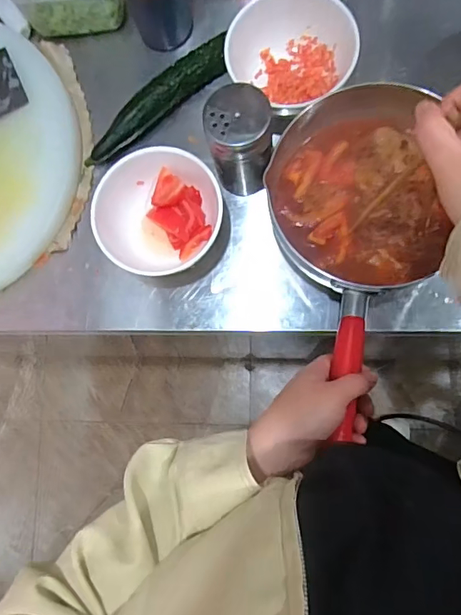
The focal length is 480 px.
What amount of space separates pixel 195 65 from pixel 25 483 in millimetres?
1250

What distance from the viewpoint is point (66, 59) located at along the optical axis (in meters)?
0.611

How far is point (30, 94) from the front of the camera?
0.578 metres

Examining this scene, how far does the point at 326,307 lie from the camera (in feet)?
1.733

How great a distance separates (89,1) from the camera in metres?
0.590

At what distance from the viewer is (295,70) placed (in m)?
0.565

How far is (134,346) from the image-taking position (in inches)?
54.06

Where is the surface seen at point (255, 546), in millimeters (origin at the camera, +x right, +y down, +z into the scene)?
(12, 113, 221)

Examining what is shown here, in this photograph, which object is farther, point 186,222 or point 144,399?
point 144,399

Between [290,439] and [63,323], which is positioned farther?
[63,323]

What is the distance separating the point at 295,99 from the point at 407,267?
227 mm

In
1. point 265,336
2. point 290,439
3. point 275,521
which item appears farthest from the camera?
point 265,336

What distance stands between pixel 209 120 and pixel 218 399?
0.987 m

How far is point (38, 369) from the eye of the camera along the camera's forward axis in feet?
4.557

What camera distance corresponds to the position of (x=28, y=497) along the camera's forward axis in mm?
1352

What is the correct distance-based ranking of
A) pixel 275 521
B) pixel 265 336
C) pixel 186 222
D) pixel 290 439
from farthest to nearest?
pixel 265 336, pixel 186 222, pixel 290 439, pixel 275 521

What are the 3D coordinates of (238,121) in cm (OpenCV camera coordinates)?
(0.7, -17.3, 44.9)

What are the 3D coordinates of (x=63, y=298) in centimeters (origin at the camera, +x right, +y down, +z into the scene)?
(-19.7, -1.1, 55.9)

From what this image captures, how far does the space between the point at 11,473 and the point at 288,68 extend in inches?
51.44

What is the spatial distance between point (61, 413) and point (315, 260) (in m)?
1.103

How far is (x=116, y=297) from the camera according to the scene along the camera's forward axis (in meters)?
0.547

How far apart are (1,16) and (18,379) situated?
102.2 cm

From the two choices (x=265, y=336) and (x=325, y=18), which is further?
(x=265, y=336)
